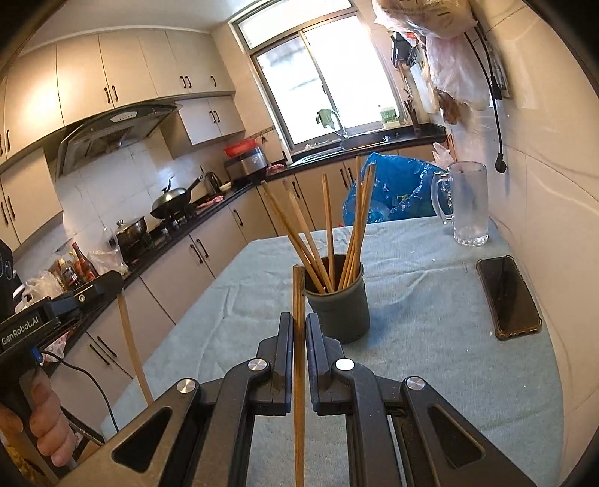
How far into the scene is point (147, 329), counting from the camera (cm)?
91.3 cm
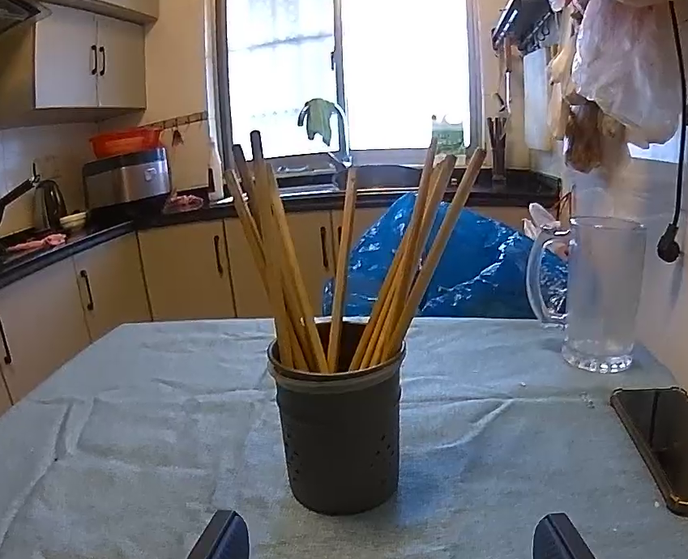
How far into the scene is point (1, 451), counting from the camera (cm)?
36.7 cm
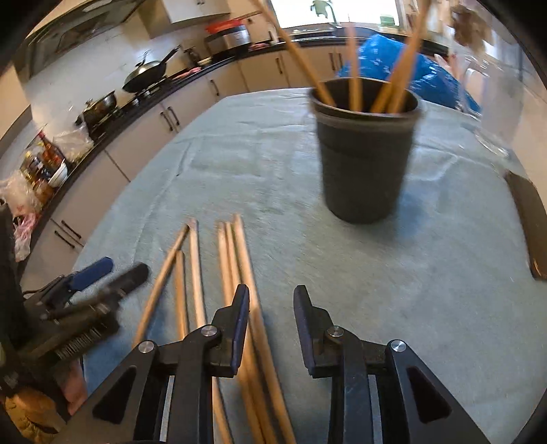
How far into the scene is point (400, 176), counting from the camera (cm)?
12.3 cm
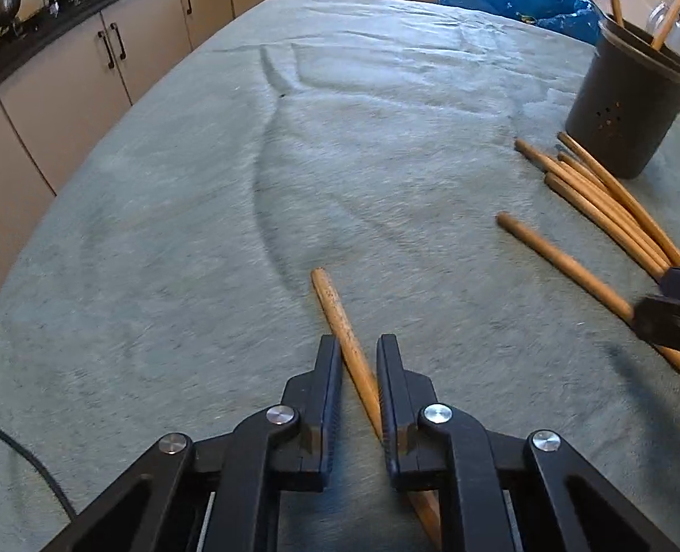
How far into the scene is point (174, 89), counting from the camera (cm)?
24.7 cm
